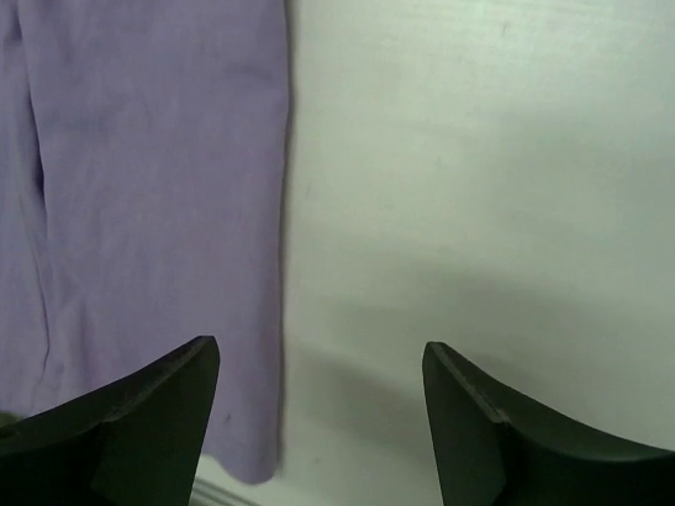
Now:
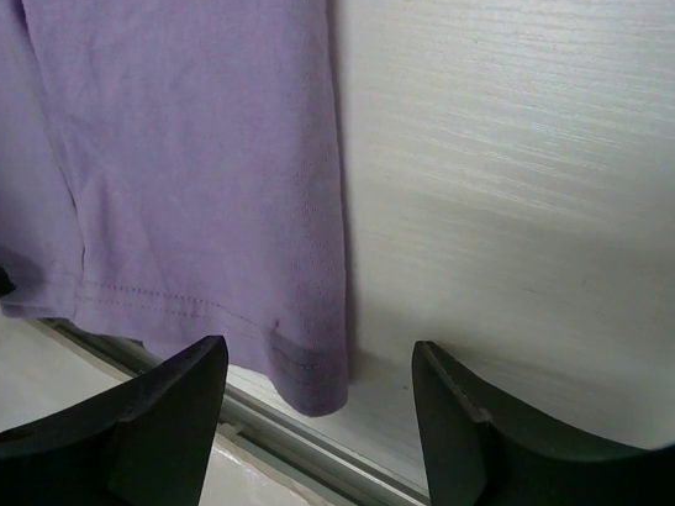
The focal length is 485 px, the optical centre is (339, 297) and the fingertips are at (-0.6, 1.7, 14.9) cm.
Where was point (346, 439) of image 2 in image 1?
out of view
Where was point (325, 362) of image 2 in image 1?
[262, 447]
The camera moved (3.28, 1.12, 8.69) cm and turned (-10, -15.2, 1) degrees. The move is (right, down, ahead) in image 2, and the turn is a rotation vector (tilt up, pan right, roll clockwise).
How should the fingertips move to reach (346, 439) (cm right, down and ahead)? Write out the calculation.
In image 1: out of view, so can't triangulate
Depth ≈ 18.8 cm
Right of the camera = (x - centre x) × depth / focal length = (346 - 339) × 18.8 / 485 = 0.3 cm
Down from the camera = (y - centre y) × depth / focal length = (439 - 297) × 18.8 / 485 = 5.5 cm
From the fingertips = (right, down, depth) - fingertips = (0.3, 5.5, 18.8) - (-0.6, 1.7, 14.9) = (0.9, 3.8, 3.9) cm
Between the fingers? no
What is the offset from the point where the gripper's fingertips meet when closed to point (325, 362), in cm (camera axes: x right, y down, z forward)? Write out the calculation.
In image 1: (262, 447)
Lens distortion: small
Without the rotation = (262, 447) rotated by (10, 15.2, -1) degrees = (394, 357)
Shift in x = 394 - 325 = 69 px
Pixels from centre = 394 - 339 = 55 px
Depth = (focal length × move right - pixels from centre × move ahead) / shift = (485 × 3.28 - 55 × 8.69) / 69 = (1590.8 - 477.95) / 69 = 1112.85 / 69 = 16.1 cm
Right of the camera = (x - centre x) × depth / focal length = (325 - 339) × 16.1 / 485 = -0.5 cm
Down from the camera = (y - centre y) × depth / focal length = (362 - 297) × 16.1 / 485 = 2.2 cm
From the fingertips = (right, down, depth) - fingertips = (-0.5, 2.2, 16.1) - (-0.6, 1.7, 14.9) = (0.1, 0.5, 1.2) cm
Between the fingers? maybe
